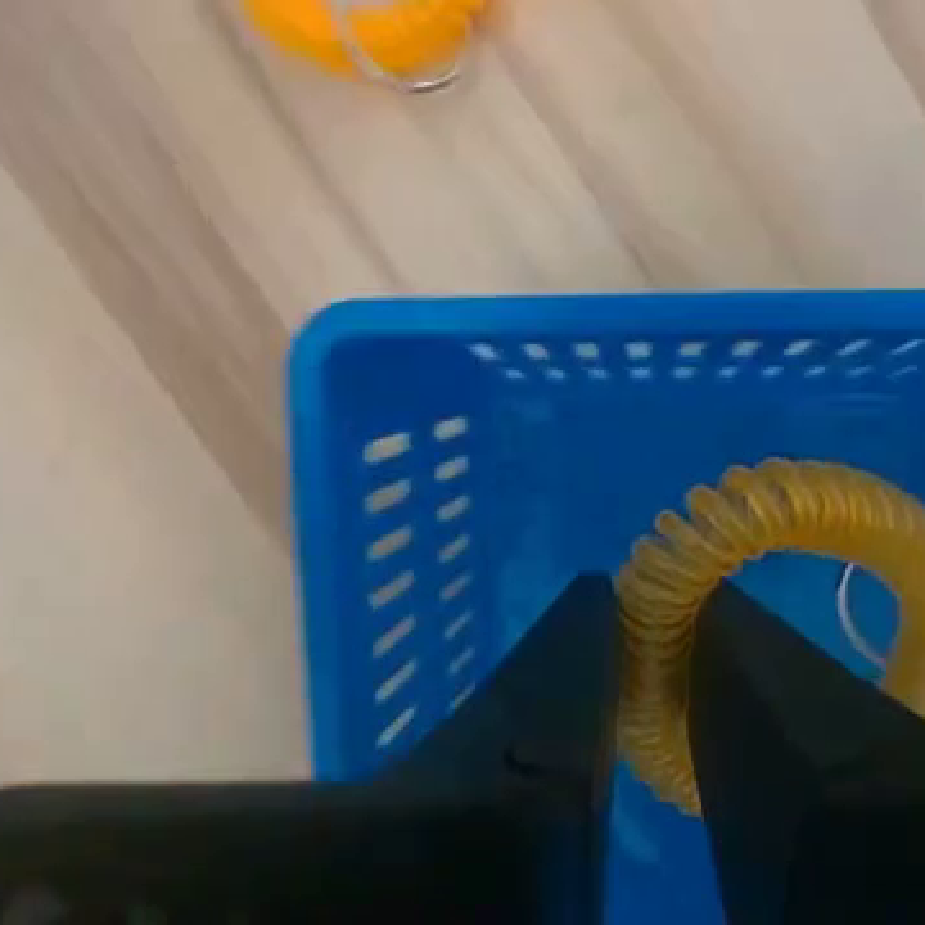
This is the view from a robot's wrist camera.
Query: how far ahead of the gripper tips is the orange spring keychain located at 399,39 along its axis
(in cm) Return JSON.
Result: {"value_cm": 6.0}
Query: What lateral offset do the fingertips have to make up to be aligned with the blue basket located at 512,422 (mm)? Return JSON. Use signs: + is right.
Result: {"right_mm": -21}
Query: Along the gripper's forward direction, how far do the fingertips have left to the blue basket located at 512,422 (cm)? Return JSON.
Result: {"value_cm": 5.0}
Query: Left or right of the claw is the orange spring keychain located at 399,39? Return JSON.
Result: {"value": "left"}
